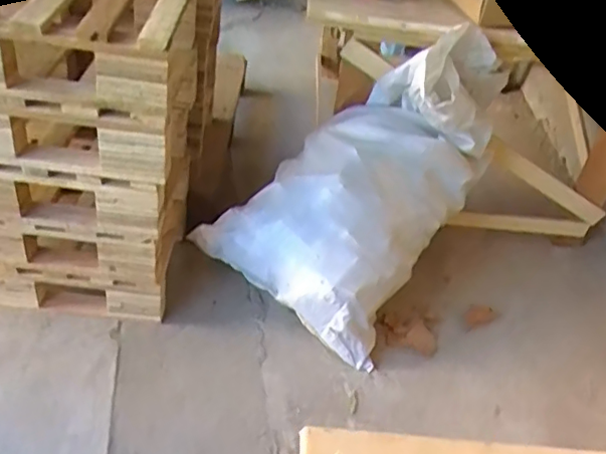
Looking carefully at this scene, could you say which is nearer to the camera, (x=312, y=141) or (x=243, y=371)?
(x=243, y=371)

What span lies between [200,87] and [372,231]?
70.9cm

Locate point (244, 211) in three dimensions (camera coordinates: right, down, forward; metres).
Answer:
(-0.141, -0.038, 1.463)

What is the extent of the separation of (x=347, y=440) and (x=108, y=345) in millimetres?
982

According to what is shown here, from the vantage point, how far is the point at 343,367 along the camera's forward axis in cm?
136.5

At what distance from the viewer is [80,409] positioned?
123.2 cm

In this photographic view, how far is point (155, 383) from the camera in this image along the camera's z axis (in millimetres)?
1287

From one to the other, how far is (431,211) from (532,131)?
4.338 feet

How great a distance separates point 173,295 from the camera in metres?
1.64

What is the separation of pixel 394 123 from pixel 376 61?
0.22 metres

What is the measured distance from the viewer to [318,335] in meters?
1.36

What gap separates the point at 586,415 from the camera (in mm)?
1337

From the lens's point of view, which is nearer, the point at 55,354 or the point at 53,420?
the point at 53,420

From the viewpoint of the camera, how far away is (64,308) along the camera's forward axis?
1.42 m

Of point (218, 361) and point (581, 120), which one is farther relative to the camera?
point (581, 120)

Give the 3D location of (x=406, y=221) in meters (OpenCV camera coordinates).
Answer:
(0.237, -0.013, 1.378)

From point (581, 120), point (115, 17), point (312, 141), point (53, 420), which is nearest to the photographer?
point (53, 420)

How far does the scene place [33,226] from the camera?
1.28 m

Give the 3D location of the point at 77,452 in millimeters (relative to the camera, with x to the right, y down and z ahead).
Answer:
(-421, 422, 1127)

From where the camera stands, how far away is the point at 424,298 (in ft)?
5.23

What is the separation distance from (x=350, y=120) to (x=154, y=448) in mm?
864

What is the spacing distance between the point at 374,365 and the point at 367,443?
88.8 centimetres

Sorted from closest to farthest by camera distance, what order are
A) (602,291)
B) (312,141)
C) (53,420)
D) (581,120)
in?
(53,420), (312,141), (602,291), (581,120)
